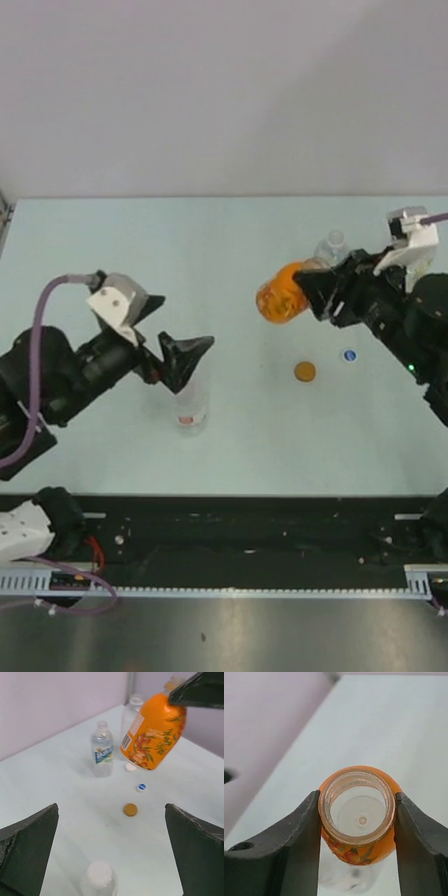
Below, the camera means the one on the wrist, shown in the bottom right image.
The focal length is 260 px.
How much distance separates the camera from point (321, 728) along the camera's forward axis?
822 mm

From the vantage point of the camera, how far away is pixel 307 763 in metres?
0.77

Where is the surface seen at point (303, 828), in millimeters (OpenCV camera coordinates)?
(-12, 16, 96)

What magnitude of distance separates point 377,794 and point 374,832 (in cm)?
2.0

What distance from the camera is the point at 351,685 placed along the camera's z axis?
859 mm

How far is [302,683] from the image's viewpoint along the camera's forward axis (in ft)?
2.92

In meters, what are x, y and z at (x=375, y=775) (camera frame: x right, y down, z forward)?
(0.020, -0.004, 0.128)

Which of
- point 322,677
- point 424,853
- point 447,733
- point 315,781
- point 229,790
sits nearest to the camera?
point 424,853

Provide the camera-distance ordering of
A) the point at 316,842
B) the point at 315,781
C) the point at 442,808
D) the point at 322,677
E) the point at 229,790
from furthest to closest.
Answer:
the point at 322,677 > the point at 229,790 > the point at 315,781 > the point at 442,808 > the point at 316,842

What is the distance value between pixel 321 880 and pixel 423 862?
51.5 centimetres

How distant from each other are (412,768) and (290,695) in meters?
0.51

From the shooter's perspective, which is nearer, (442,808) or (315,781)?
(442,808)

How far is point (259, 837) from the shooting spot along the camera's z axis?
0.09 meters

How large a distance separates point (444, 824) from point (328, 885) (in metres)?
0.26

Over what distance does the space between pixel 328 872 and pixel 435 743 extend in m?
0.37

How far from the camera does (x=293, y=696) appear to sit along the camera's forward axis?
882 mm

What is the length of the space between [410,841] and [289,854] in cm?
4.6

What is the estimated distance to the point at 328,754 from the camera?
0.74 meters

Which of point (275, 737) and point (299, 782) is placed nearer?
point (299, 782)

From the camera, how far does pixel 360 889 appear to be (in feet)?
1.66

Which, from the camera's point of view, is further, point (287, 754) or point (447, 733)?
point (287, 754)

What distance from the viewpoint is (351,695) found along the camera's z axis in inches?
32.80

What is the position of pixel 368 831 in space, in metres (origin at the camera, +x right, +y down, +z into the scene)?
(0.016, 0.024, 0.132)
